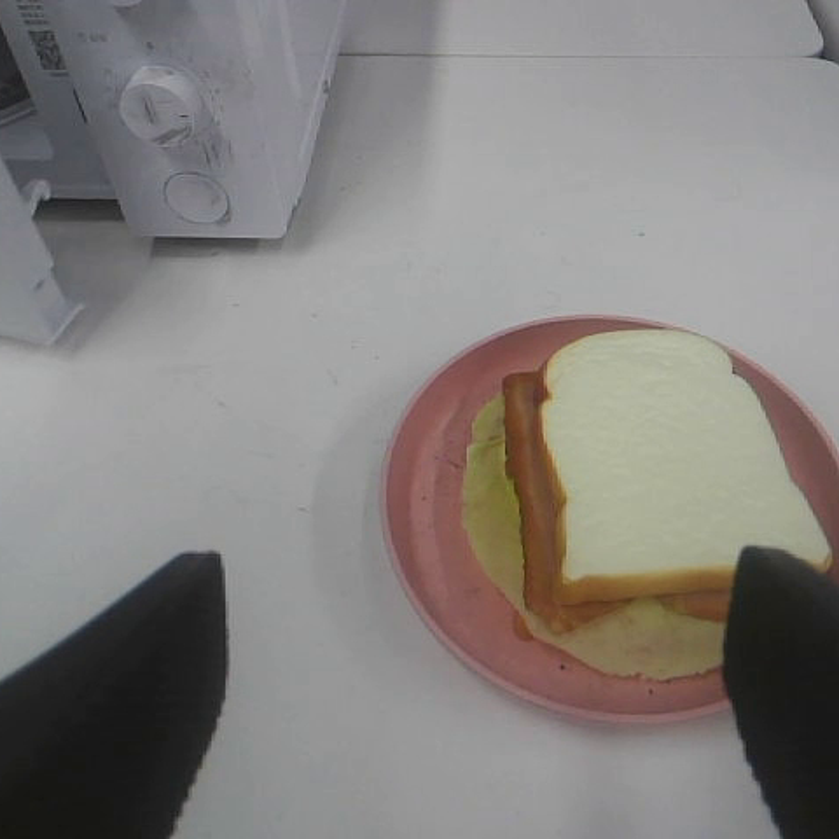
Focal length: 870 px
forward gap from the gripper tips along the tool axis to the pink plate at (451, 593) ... 8.6 inches
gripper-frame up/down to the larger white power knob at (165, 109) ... Up by 1.8 inches
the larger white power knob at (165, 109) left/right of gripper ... Left
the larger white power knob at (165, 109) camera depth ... 17.2 inches
